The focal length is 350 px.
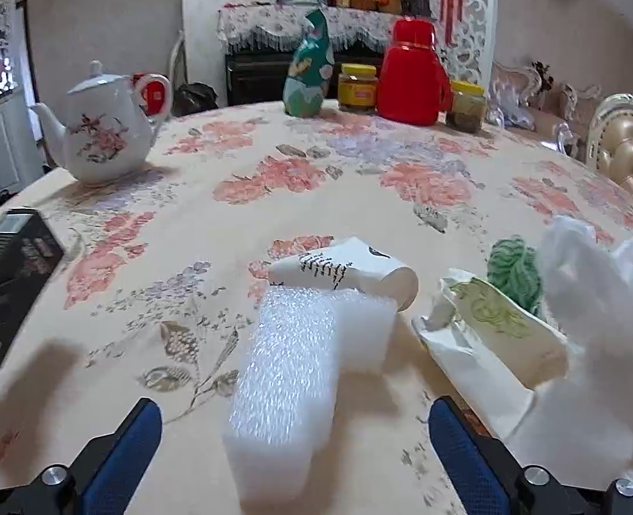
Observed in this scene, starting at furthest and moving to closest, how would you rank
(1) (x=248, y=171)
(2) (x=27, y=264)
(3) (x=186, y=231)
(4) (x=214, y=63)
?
(4) (x=214, y=63) > (1) (x=248, y=171) > (3) (x=186, y=231) > (2) (x=27, y=264)

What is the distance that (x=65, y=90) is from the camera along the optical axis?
2.777 m

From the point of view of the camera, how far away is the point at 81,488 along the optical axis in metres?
0.055

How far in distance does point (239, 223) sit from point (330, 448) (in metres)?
0.221

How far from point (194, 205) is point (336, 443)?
0.280m

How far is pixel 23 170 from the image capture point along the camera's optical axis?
86.96 inches

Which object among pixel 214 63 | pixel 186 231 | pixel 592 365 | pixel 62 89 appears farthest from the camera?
pixel 62 89

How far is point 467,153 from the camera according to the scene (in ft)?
1.832

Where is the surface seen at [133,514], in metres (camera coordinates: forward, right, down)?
(0.109, -0.079, 0.109)

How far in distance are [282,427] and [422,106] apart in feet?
2.364

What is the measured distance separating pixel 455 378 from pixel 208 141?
20.26 inches

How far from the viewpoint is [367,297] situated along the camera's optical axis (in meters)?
0.175

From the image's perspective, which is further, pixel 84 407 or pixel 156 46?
pixel 156 46

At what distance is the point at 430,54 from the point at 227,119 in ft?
1.450

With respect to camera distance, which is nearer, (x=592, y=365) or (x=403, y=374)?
(x=592, y=365)

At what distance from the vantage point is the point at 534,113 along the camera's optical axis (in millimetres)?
2636

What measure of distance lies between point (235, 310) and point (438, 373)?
0.132m

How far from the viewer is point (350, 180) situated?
40.8 centimetres

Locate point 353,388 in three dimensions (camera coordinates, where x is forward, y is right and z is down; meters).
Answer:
(0.177, 0.020, 0.068)

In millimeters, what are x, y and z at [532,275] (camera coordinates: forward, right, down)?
(164, 115, 6)

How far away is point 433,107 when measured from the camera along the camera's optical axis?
683 millimetres

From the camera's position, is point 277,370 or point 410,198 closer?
point 277,370

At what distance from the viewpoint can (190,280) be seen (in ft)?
0.812
